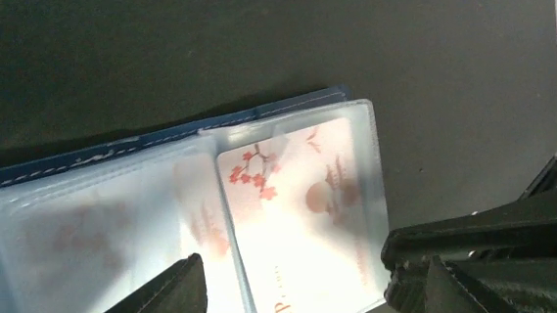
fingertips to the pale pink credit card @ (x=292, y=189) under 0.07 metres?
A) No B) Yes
B) Yes

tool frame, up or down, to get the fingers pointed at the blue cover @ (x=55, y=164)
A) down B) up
B) up

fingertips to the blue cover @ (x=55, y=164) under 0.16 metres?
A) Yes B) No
A) Yes

